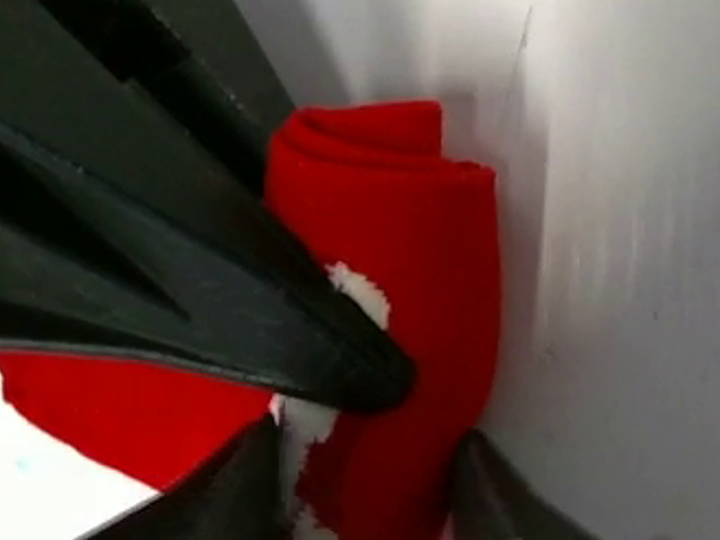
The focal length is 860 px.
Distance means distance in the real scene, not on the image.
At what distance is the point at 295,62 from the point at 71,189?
60 millimetres

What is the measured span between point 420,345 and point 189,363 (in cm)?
3.7

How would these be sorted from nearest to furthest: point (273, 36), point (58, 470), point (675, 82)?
point (675, 82)
point (273, 36)
point (58, 470)

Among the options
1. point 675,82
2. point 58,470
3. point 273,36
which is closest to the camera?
point 675,82

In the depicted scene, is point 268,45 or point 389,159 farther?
point 268,45

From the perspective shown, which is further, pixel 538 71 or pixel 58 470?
pixel 58 470

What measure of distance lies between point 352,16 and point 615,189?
0.059m

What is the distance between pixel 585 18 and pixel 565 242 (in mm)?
33

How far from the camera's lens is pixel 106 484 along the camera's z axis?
0.225 metres

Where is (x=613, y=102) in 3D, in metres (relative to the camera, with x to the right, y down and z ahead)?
(0.038, -0.025, 0.128)

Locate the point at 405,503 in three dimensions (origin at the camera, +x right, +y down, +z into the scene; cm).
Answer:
(0.7, 3.8, 13.7)

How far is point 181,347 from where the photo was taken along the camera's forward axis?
0.447 feet

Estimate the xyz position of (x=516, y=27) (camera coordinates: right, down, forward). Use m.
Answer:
(0.025, -0.038, 0.137)

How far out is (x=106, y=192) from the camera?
11.4cm

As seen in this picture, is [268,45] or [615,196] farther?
[268,45]

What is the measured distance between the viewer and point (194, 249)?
119 millimetres

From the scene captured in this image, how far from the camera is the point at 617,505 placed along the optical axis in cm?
13.3

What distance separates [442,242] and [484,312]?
0.015 m

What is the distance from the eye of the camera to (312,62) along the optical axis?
0.538ft

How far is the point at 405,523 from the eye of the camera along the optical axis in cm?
13.8

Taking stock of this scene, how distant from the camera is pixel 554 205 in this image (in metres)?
0.135

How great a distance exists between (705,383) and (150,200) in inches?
3.25

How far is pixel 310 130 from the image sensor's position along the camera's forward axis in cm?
13.0
